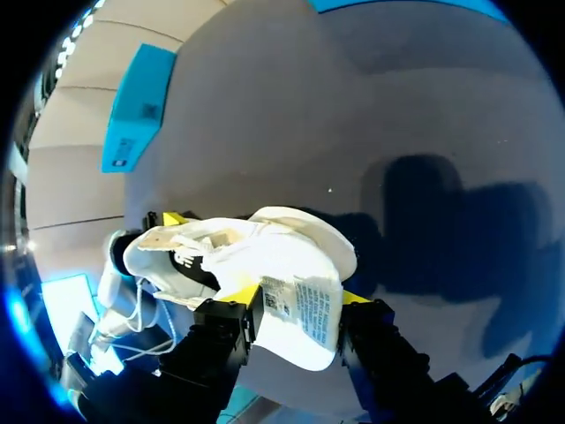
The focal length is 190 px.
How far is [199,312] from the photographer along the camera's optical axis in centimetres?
7.6

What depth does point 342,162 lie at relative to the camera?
0.150 meters

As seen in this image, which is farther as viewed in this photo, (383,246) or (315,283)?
(383,246)

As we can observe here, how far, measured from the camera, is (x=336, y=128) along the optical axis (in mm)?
148

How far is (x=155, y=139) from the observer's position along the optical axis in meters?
0.342

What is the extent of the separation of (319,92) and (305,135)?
0.049 meters

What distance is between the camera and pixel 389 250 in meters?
0.138

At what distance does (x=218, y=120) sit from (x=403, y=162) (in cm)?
23.3

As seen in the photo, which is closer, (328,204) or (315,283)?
(315,283)

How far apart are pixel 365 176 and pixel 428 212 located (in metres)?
0.060

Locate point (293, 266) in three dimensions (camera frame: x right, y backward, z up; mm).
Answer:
(-1, -105, -28)

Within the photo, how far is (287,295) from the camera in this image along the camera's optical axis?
0.356 ft

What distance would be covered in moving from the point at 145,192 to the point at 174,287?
35.8 centimetres

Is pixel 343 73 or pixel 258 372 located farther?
pixel 258 372

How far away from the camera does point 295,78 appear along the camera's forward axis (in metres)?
0.160

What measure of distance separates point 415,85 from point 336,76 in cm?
7.7

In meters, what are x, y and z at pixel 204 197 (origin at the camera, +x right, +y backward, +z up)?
(-0.129, -0.242, 0.028)

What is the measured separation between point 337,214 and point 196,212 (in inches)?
8.32

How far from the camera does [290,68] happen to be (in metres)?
0.161

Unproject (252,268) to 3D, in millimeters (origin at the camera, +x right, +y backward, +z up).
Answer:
(-28, -119, -34)

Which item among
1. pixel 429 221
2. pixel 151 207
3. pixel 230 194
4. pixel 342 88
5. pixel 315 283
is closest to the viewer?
pixel 315 283

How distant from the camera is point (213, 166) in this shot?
228 millimetres

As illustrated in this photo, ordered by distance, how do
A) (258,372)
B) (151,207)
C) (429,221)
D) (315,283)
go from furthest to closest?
(151,207), (258,372), (429,221), (315,283)
